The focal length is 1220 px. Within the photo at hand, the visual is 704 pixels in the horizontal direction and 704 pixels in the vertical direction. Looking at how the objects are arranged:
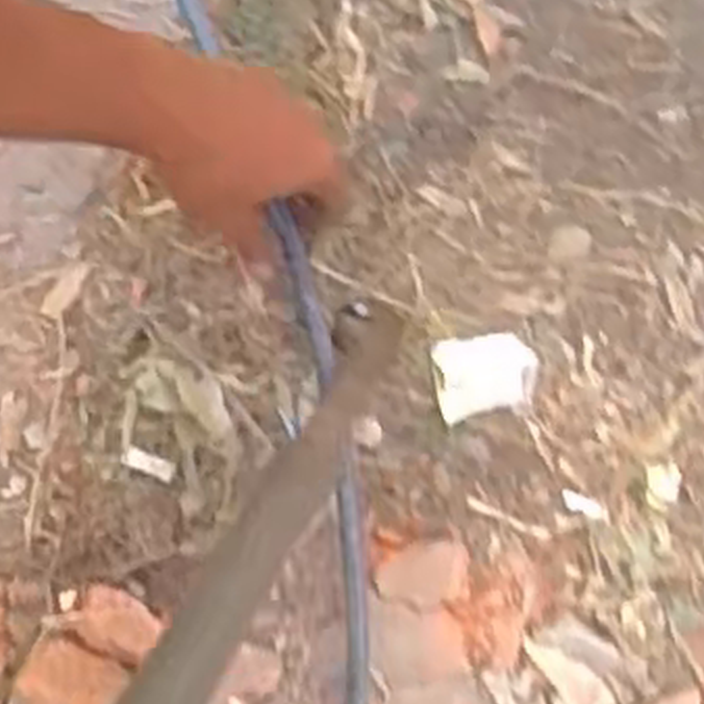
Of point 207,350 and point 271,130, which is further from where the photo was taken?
point 207,350

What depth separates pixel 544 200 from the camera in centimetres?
68.0

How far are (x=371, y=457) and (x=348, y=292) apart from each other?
0.091 meters

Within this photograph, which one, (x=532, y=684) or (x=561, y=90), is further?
(x=561, y=90)

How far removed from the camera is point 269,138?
535 mm

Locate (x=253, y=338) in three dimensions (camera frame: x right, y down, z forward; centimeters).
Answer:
(-5.3, -0.8, 66.0)

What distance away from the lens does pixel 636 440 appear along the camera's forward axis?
0.667 meters

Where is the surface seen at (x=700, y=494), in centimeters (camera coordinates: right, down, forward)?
(18.7, 7.7, 65.2)

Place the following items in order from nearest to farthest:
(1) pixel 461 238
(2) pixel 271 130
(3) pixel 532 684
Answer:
(2) pixel 271 130
(3) pixel 532 684
(1) pixel 461 238

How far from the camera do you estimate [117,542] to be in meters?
0.638

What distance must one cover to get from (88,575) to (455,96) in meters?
0.328

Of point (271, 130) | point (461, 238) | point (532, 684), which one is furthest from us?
point (461, 238)

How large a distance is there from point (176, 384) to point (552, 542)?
0.697 ft

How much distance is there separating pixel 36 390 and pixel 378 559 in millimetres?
202

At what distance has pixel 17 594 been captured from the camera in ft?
2.082

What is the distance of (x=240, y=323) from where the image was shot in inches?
25.81

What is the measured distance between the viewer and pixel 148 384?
1.980 ft

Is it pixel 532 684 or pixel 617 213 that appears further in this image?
pixel 617 213

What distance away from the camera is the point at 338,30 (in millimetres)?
702

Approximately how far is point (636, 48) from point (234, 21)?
23.8 cm

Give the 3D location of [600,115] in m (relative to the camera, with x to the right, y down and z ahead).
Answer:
(0.144, -0.137, 0.694)

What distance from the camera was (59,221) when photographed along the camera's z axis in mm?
690

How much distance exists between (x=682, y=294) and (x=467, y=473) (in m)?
0.166
